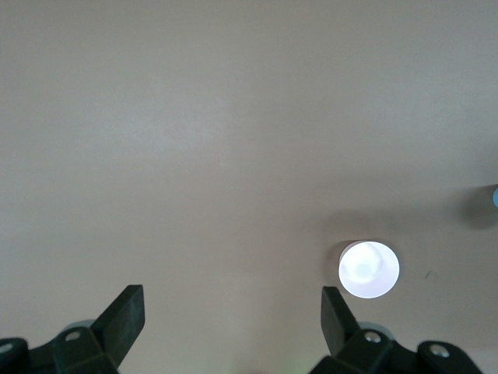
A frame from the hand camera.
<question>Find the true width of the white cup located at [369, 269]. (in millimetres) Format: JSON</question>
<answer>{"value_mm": 121}</answer>
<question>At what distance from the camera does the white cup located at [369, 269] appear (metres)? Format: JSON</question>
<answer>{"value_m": 0.633}</answer>
